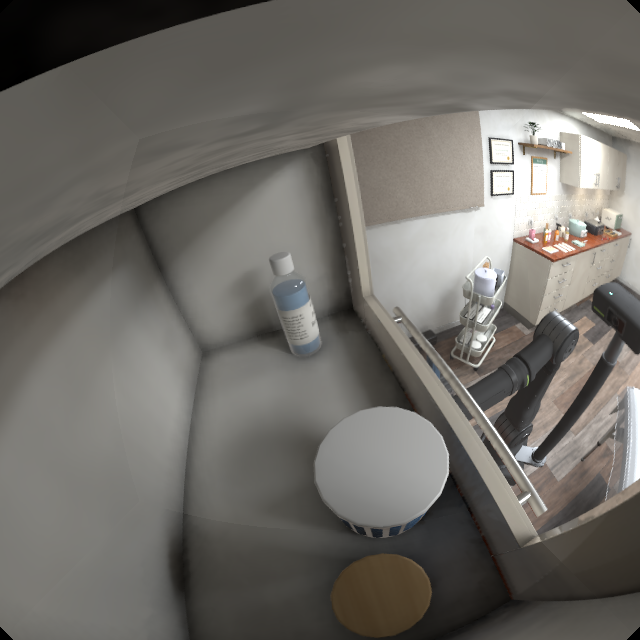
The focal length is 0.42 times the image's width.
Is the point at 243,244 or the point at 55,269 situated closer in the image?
the point at 55,269

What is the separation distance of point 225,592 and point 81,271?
0.33 m

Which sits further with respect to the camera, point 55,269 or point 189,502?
point 189,502

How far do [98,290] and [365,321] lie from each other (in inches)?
14.66

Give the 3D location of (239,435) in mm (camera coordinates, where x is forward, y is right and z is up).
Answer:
(299, -99, -142)

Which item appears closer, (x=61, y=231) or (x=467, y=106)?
(x=467, y=106)

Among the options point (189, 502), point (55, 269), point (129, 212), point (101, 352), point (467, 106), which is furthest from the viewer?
point (129, 212)

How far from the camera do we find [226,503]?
0.23 meters

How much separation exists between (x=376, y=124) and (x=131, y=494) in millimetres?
324

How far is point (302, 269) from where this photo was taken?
0.41m

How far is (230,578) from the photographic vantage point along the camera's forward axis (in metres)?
0.16

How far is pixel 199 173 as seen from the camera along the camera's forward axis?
178 mm

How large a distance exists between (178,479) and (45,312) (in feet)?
0.74

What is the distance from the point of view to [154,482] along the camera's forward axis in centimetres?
19.9

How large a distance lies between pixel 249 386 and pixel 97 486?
0.25 m

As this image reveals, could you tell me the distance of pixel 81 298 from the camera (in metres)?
0.18

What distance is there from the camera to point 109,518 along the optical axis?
0.395ft

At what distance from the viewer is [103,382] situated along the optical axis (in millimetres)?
183

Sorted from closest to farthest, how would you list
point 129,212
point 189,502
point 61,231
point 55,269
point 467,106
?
point 467,106 < point 61,231 < point 55,269 < point 189,502 < point 129,212

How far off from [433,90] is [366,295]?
36.6cm

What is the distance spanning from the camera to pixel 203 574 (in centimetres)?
15.7

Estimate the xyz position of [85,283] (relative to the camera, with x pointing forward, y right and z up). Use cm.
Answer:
(18.5, -22.5, 3.5)

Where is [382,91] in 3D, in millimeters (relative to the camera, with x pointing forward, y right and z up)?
(37, 12, 43)
